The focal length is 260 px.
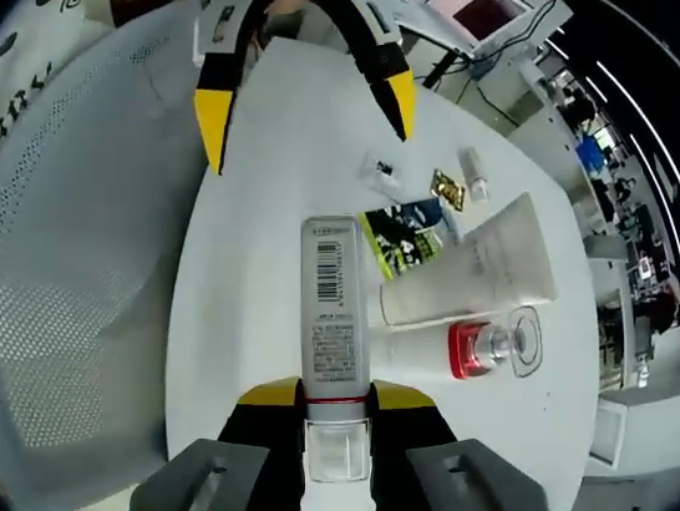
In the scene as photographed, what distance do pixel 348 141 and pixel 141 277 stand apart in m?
0.30

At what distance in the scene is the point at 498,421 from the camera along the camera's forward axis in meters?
0.28

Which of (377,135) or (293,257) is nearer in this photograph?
(293,257)

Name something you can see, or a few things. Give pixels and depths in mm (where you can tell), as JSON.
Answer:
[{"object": "worktop", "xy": [283, 188], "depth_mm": 279}, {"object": "grey mesh chair", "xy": [65, 264]}, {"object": "slim bottle", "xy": [334, 300], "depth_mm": 111}]

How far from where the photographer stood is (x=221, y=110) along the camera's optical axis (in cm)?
11.3

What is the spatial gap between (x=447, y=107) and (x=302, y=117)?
39.9 cm

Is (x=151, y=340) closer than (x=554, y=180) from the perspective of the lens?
Yes

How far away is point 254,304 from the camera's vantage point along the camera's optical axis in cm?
22.6

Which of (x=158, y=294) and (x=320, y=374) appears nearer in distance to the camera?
(x=320, y=374)

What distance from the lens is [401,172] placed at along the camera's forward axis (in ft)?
1.18

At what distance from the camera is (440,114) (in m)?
0.49

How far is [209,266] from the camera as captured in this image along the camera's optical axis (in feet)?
0.73

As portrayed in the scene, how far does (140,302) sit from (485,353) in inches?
10.71

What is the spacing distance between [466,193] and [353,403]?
0.41 metres

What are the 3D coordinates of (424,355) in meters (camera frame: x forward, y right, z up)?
(0.165, 0.058, -0.068)

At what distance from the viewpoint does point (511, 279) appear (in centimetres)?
12.5

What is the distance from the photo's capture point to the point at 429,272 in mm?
184

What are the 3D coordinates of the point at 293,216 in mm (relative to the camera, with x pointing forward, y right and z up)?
(271, -49, 41)
